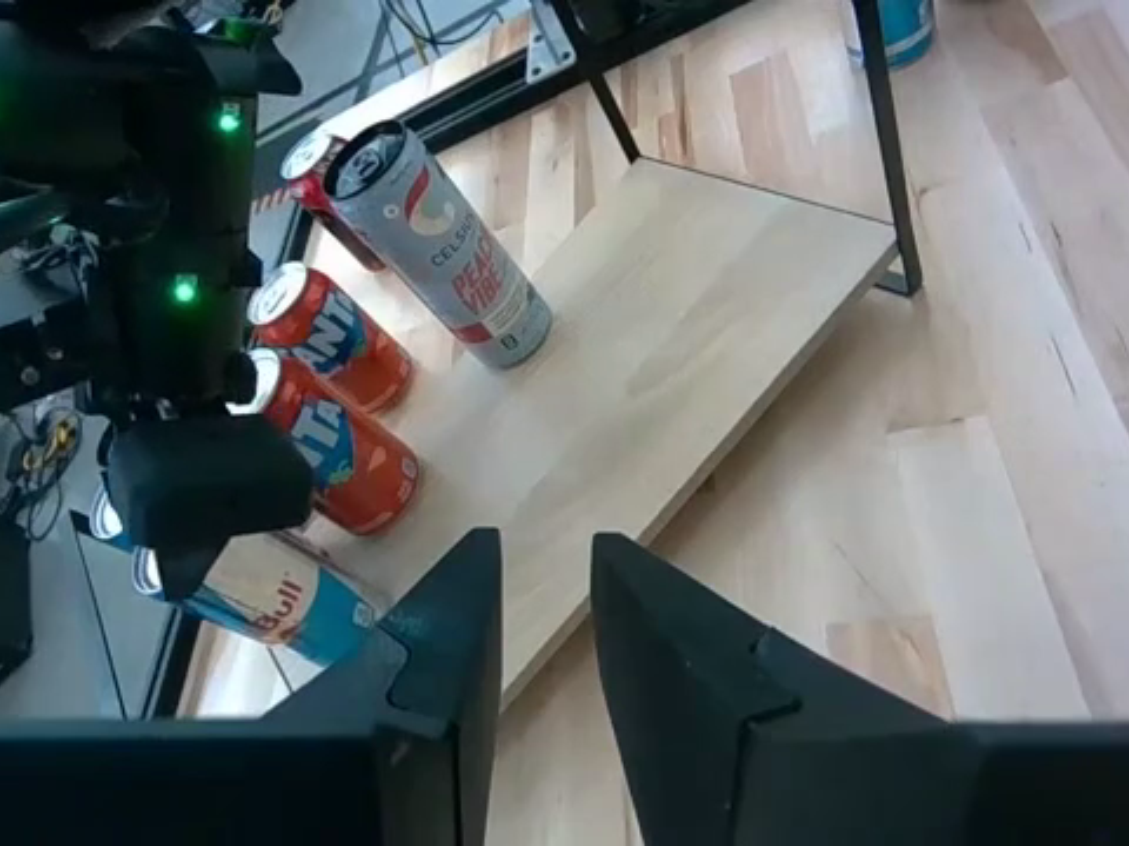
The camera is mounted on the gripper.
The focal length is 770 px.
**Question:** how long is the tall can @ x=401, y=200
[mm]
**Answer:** about 160 mm

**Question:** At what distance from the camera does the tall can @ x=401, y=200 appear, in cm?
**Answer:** about 38.3 cm

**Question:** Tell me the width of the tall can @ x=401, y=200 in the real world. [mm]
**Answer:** about 52 mm

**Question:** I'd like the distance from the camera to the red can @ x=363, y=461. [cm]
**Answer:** about 43.0 cm

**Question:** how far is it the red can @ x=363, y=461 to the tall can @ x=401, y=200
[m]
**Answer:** about 0.144 m

